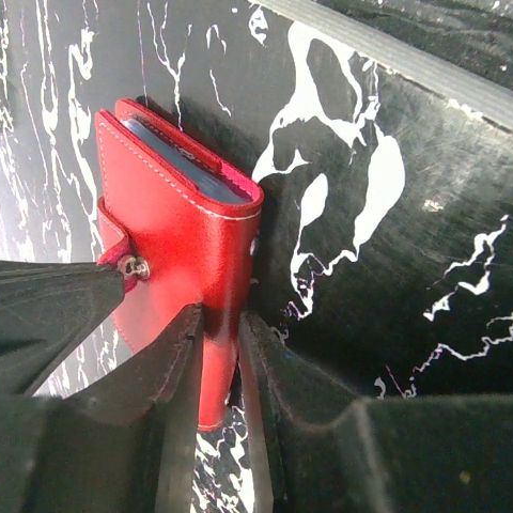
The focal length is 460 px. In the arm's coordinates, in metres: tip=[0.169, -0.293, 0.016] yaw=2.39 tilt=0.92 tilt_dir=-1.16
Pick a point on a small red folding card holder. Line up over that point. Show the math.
Small red folding card holder: pixel (171, 227)
Going straight down, the gripper lands at: (220, 315)
Error right in the picture ≈ -0.013 m
Error up in the picture ≈ 0.029 m
Picture right, in the arm's axes = (cos(yaw), sin(yaw)) = (cos(2.39), sin(2.39)) = (-0.731, 0.683)
Picture up, in the arm's axes = (-sin(yaw), cos(yaw)) = (-0.683, -0.731)
Move = error right * picture right + error up * picture up = -0.013 * (-0.731, 0.683) + 0.029 * (-0.683, -0.731) = (-0.010, -0.030) m
New position = tip + move = (0.169, -0.293) + (-0.010, -0.030) = (0.159, -0.323) m
Distance to move = sqrt((-0.010)^2 + (-0.030)^2) = 0.032 m
Already lined up (within 0.02 m)? 0.032 >= 0.02, so no
